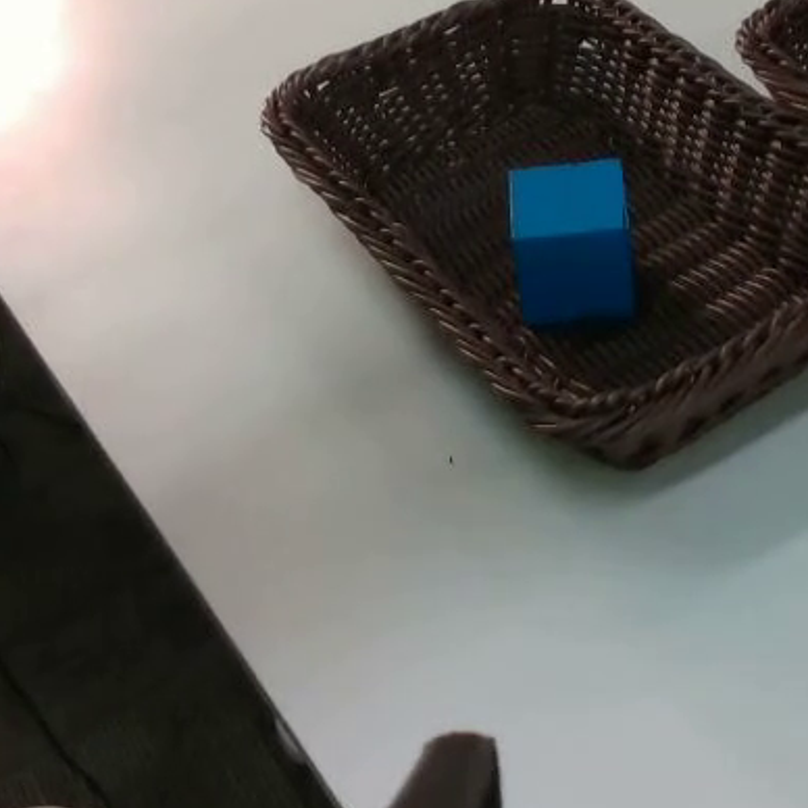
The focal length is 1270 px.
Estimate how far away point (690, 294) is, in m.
0.569
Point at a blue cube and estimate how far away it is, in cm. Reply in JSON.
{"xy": [567, 207], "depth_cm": 53.6}
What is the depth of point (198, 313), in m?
0.603
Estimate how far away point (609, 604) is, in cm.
47.4
